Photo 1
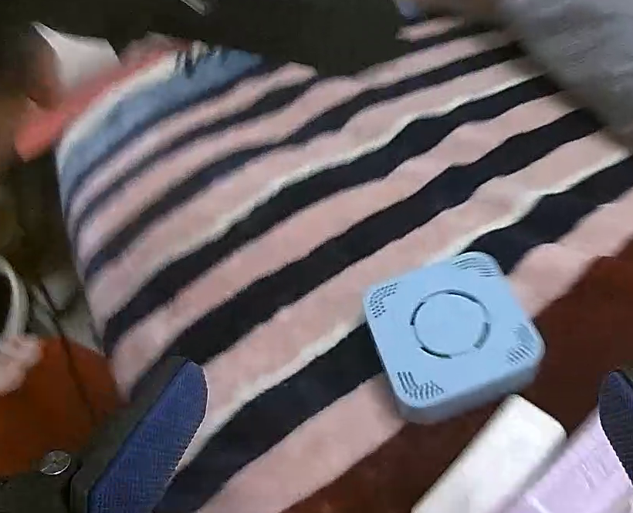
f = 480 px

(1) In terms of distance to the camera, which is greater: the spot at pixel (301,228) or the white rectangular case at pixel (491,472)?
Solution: The spot at pixel (301,228).
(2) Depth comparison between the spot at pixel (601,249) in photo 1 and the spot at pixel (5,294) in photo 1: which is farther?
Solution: The spot at pixel (5,294) in photo 1.
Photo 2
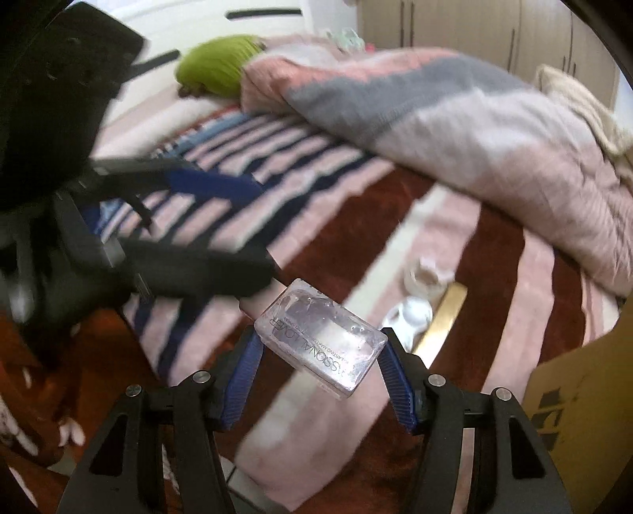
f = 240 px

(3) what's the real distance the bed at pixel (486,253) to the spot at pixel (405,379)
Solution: 23.3 cm.
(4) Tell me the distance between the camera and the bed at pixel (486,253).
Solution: 23.1 cm.
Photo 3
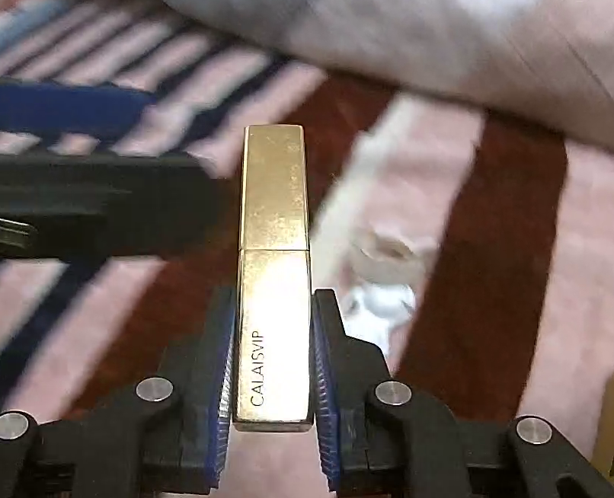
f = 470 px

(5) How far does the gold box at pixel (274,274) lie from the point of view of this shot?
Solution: 11.6 cm.
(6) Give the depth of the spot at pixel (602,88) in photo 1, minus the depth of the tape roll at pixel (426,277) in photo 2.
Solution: 12.8 cm.
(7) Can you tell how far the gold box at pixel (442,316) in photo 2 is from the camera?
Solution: 19.0 cm.
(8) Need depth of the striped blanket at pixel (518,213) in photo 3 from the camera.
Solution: 29.8 cm.
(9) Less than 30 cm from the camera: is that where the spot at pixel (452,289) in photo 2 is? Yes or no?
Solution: Yes.
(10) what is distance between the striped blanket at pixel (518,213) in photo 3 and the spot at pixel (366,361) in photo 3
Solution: 24.4 cm.
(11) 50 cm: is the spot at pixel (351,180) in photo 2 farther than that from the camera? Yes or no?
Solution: No.
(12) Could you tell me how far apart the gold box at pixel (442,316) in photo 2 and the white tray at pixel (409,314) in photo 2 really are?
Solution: 3.1 cm.
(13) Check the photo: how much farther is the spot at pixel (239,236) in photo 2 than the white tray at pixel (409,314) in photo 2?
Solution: 8.1 cm.
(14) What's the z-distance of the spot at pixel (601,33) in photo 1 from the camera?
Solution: 33.7 cm.
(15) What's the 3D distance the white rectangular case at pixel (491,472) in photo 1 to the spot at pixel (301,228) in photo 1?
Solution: 20.9 cm.
